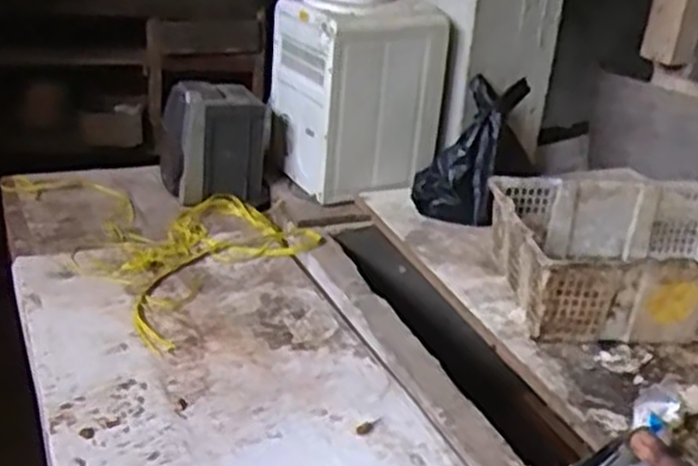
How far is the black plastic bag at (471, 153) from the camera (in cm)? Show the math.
Edge pixels: (526, 78), (442, 220)
True span: about 36.1 cm
Span in the image = sqrt((526 - 442)^2 + (220 - 78)^2) = 165 px
Focal length: about 810 px
Depth = focal length * true span / span in the image = 810 * 36.1 / 165 = 177.2 cm
